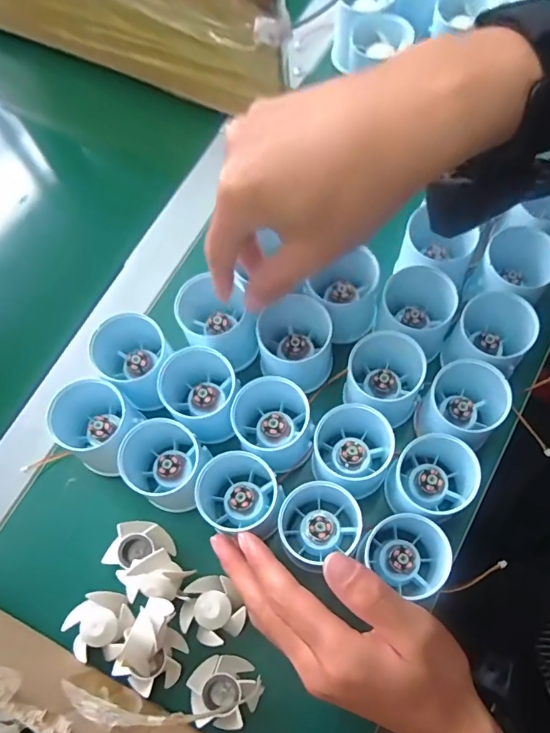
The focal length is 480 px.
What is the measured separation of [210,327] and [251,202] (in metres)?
0.13

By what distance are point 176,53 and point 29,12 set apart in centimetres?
16.1

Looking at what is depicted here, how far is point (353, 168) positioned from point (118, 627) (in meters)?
0.30

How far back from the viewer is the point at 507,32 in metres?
0.24

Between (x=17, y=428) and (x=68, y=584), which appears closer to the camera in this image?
(x=68, y=584)

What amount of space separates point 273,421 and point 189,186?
0.26 m

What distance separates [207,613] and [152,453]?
0.12 meters

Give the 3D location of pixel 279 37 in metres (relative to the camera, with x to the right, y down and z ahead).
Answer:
(0.008, -0.225, 0.422)

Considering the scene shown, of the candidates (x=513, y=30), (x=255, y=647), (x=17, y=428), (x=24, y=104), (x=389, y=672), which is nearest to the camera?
(x=389, y=672)

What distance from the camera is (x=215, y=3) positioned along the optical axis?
42.8 cm

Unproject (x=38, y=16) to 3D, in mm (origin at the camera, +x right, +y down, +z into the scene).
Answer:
(-208, -293, 539)

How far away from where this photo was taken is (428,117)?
232 mm

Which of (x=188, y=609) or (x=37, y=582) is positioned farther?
(x=37, y=582)

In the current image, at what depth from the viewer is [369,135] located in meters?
0.24

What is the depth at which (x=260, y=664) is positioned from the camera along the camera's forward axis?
0.918 feet

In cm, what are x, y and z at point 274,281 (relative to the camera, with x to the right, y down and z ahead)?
(0.2, -4.0, 29.7)

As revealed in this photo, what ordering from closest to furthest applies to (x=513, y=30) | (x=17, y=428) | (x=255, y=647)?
(x=513, y=30), (x=255, y=647), (x=17, y=428)

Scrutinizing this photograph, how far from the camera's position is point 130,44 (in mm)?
502

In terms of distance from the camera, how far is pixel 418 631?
0.21 metres

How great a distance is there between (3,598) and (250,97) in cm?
44.1

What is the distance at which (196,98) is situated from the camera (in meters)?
0.51

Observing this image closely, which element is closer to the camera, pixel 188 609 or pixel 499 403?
pixel 188 609

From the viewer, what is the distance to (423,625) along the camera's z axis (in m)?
0.22
